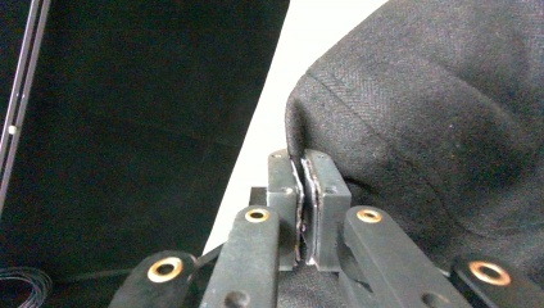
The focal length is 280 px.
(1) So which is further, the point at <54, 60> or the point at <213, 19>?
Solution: The point at <213, 19>
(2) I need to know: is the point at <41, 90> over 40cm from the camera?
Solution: Yes
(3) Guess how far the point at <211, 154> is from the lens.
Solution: Around 124cm
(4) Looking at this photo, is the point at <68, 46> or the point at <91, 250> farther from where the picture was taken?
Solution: The point at <91, 250>
